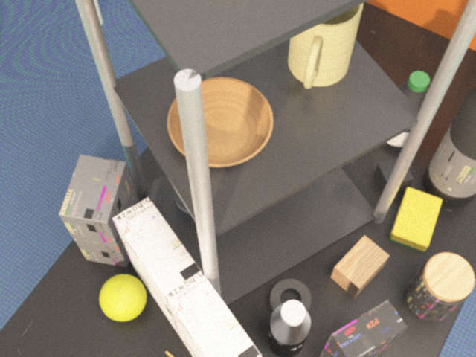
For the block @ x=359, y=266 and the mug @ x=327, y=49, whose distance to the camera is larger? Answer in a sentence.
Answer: Comparing the block @ x=359, y=266 with the mug @ x=327, y=49, the object at greater depth is the block.
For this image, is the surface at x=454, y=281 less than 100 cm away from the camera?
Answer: yes
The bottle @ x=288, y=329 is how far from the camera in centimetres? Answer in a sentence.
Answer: The bottle @ x=288, y=329 appears at a camera distance of 81.2 cm.
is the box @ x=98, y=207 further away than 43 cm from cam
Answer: yes
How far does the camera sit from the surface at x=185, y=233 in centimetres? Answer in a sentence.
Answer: From the lens, the surface at x=185, y=233 is about 100.9 cm away.
